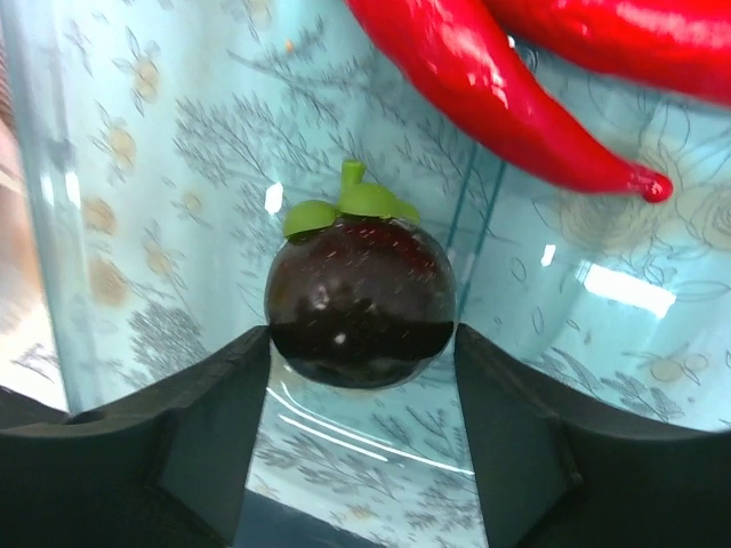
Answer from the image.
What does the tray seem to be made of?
It seems to be made of clear plastic.
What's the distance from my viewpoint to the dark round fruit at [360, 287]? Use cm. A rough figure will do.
Around 13 centimetres
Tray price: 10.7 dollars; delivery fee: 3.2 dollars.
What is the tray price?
The tray price is 10.7 dollars.
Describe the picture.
A gripper is positioned around a shiny dark round fruit with green leaves, in a clear tray with red chili peppers, over a floral-patterned surface.
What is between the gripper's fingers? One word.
Fruit
